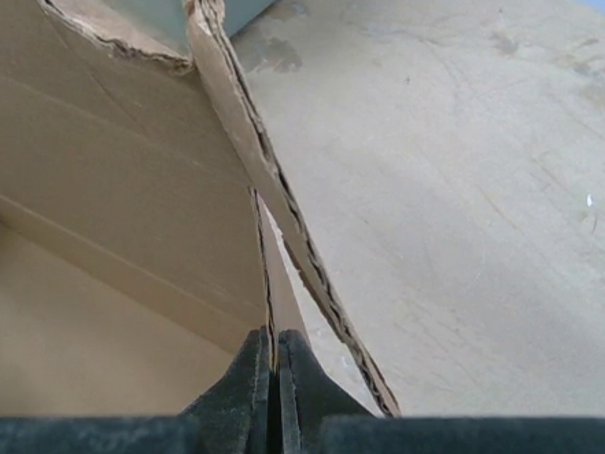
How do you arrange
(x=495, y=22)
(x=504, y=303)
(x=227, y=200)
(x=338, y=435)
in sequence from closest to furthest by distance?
(x=338, y=435)
(x=227, y=200)
(x=504, y=303)
(x=495, y=22)

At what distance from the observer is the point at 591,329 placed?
340mm

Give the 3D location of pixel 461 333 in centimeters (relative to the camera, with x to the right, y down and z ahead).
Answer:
(9.1, 6.1, 34.5)

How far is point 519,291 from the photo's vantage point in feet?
1.159

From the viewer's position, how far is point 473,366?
0.336 m

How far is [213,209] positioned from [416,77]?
30.9cm

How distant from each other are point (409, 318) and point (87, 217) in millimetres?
193

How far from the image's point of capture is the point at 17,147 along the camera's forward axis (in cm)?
20.4

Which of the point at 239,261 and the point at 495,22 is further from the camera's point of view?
the point at 495,22

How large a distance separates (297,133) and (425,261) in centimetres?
12.6

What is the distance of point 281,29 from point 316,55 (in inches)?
1.52

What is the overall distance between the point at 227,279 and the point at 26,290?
0.215 m

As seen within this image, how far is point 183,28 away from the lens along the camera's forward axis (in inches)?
16.19

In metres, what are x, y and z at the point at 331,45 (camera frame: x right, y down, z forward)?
(0.021, -0.136, 0.448)

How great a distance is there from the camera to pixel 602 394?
1.066ft

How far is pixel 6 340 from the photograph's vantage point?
35.9 cm

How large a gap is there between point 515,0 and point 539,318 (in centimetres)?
25.3

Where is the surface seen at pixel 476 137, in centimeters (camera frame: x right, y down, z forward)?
(11.6, -6.0, 40.3)

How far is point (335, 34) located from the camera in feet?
1.487

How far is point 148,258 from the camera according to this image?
0.256 metres

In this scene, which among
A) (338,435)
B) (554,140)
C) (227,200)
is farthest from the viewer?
(554,140)
